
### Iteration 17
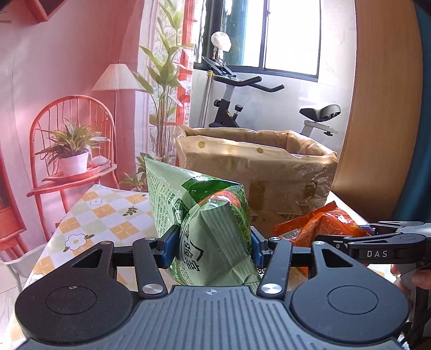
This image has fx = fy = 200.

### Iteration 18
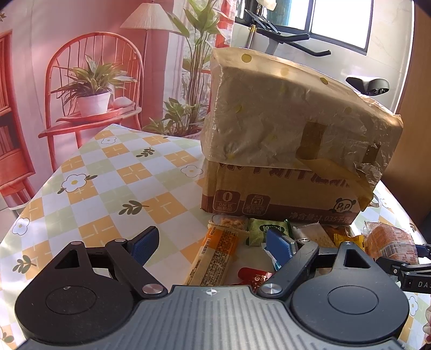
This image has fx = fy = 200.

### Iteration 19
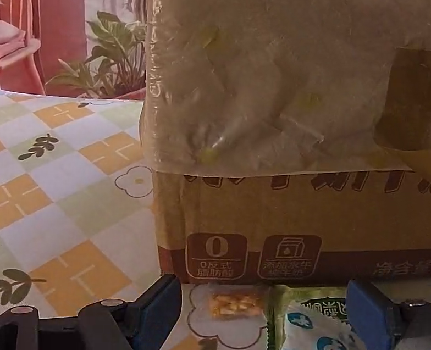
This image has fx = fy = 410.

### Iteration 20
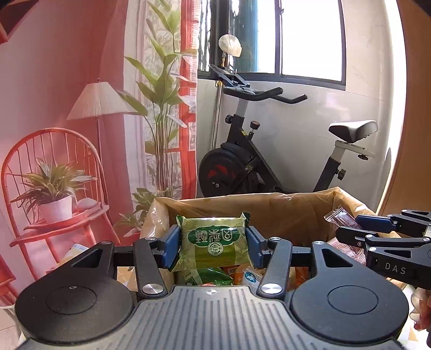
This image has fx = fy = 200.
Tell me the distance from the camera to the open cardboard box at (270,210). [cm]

29.1 cm

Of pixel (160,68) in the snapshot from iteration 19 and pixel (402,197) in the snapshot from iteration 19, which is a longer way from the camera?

pixel (402,197) in the snapshot from iteration 19

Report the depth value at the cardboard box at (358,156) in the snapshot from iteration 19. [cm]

19.4 cm

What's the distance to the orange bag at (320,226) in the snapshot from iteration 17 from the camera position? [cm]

22.3 cm

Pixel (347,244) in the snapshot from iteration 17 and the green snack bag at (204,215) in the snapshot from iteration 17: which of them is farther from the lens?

pixel (347,244) in the snapshot from iteration 17

